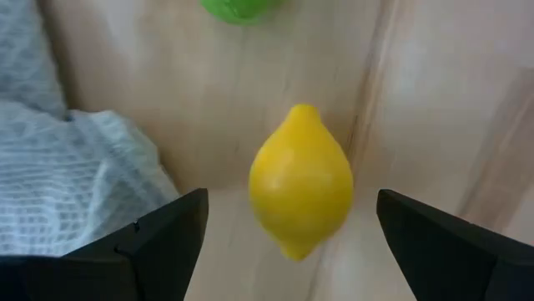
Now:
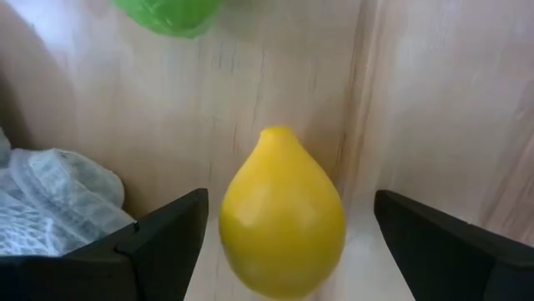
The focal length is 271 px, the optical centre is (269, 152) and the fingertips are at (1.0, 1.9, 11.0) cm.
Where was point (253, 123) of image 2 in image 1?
[280, 104]
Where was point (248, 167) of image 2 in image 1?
[276, 137]
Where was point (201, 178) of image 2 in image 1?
[229, 150]
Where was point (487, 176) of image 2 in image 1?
[468, 168]
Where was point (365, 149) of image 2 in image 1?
[372, 137]
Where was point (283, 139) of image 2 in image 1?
[309, 115]
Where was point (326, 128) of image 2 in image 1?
[342, 114]
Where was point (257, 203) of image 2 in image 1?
[282, 169]
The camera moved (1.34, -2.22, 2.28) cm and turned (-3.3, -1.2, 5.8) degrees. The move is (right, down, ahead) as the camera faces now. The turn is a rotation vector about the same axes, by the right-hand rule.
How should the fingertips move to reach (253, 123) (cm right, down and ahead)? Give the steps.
Same point in image 1: (280, 104)
Lens distortion: small
Corrected for the turn = (280, 104) rotated by (3.3, 1.2, -5.8) degrees = (280, 87)
Shift in y = 87 - 123 = -36 px
Pixels from centre = 87 - 152 = -65 px
Depth = (focal length * move down - pixels from centre * move ahead) / shift = (271 * (-2.22) - (-65) * 2.28) / (-36) = (-601.62 - (-148.2)) / (-36) = -453.42 / (-36) = 12.6 cm
Right of the camera = (x - centre x) * depth / focal length = (253 - 269) * 12.6 / 271 = -0.7 cm
Down from the camera = (y - centre y) * depth / focal length = (123 - 152) * 12.6 / 271 = -1.3 cm
Offset = (right, down, depth) - fingertips = (-0.7, -1.3, 12.6) - (1.0, 1.9, 11.0) = (-1.7, -3.2, 1.6) cm
Between the fingers? no
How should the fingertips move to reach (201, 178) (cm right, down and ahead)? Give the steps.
Same point in image 1: (229, 150)
Lens distortion: small
Corrected for the turn = (229, 150) rotated by (3.3, 1.2, -5.8) degrees = (234, 138)
Shift in y = 138 - 178 = -40 px
Pixels from centre = 138 - 152 = -14 px
Depth = (focal length * move down - pixels from centre * move ahead) / shift = (271 * (-2.22) - (-14) * 2.28) / (-40) = (-601.62 - (-31.92)) / (-40) = -569.7 / (-40) = 14.2 cm
Right of the camera = (x - centre x) * depth / focal length = (201 - 269) * 14.2 / 271 = -3.6 cm
Down from the camera = (y - centre y) * depth / focal length = (178 - 152) * 14.2 / 271 = 1.4 cm
Offset = (right, down, depth) - fingertips = (-3.6, 1.4, 14.2) - (1.0, 1.9, 11.0) = (-4.6, -0.5, 3.2) cm
Between the fingers? no
